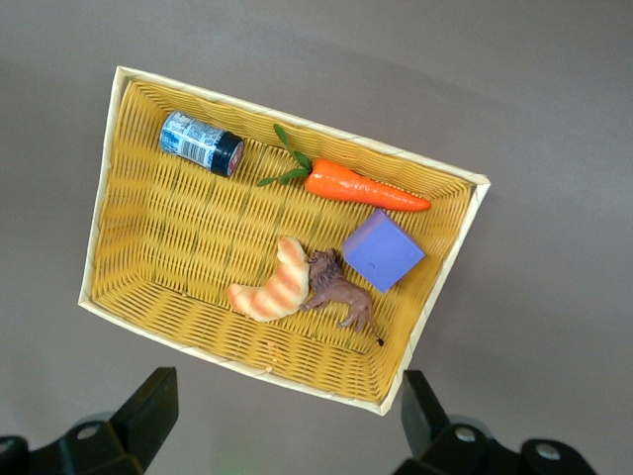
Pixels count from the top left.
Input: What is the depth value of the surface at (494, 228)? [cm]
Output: ~44.7 cm
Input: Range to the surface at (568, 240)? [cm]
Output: ~44.2 cm
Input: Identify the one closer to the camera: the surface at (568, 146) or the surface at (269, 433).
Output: the surface at (568, 146)
